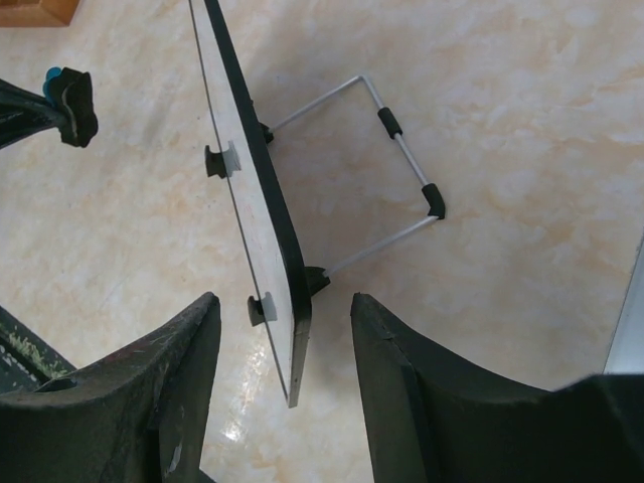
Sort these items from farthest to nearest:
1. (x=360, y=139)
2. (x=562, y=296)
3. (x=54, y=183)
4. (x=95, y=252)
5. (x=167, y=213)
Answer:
(x=54, y=183)
(x=95, y=252)
(x=167, y=213)
(x=360, y=139)
(x=562, y=296)

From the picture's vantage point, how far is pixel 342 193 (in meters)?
0.356

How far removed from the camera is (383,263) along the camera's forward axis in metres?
0.325

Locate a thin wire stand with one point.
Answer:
[395, 131]

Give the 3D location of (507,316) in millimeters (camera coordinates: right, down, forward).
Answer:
(116, 47, 278)

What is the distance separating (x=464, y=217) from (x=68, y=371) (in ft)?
1.485

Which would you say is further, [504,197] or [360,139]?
[360,139]

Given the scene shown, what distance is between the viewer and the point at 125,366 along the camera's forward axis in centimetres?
8.3

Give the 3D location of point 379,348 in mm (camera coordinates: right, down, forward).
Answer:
(13, 25, 102)

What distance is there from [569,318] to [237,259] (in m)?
0.259

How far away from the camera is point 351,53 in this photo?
38.7 centimetres

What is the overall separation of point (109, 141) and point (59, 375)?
0.291 m

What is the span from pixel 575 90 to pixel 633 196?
0.263 feet

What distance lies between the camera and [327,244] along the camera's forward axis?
1.154 ft

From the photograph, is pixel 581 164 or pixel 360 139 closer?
pixel 581 164

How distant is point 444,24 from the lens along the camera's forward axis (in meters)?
0.349

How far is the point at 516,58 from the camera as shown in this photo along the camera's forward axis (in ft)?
1.032

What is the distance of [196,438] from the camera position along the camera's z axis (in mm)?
111
